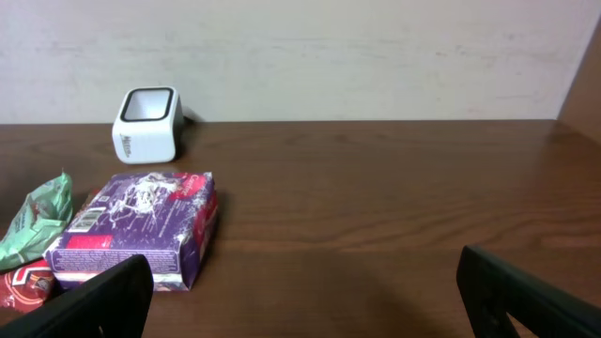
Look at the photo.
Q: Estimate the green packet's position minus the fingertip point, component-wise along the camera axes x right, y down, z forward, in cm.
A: [-25.4, 1.8, 20.3]
